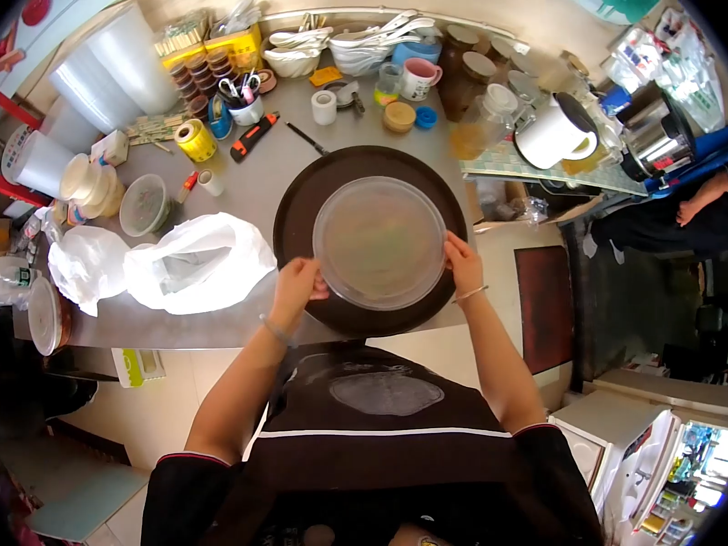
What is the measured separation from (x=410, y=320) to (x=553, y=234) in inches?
56.87

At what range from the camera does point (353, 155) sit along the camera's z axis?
548 mm

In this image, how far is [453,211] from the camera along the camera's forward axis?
571 millimetres

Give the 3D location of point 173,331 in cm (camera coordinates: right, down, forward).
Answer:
(-42.4, 13.0, 51.1)

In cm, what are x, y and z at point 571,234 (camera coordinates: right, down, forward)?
(123.0, -23.1, 130.5)

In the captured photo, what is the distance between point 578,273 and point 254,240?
5.711 ft

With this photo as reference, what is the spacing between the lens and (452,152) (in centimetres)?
60.7

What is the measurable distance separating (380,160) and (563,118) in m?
0.490

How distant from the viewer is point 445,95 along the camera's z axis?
0.631 metres

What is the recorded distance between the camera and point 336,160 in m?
0.544

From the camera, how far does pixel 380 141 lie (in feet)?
2.106

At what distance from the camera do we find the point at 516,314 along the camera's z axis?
136.8 centimetres

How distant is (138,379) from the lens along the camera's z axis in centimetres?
89.0

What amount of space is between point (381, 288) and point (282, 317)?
18.2 cm

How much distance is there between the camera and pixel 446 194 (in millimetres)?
569

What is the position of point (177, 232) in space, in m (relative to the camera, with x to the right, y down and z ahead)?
(-0.327, -0.073, 0.408)

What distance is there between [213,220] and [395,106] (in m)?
0.472

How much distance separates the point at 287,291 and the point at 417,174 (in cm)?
36.5
